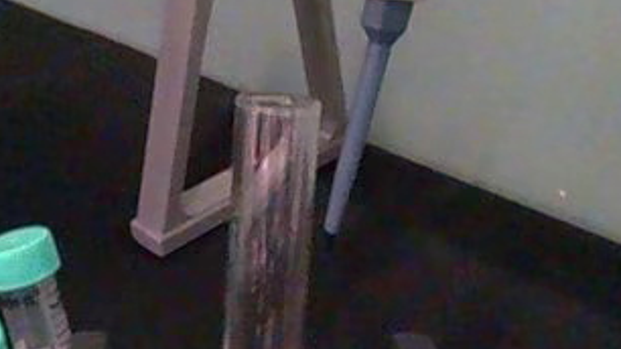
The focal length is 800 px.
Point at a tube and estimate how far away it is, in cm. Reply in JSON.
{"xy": [264, 250], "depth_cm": 16.7}
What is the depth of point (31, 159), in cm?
52.2
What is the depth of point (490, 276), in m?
0.396
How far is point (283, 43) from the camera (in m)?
0.563
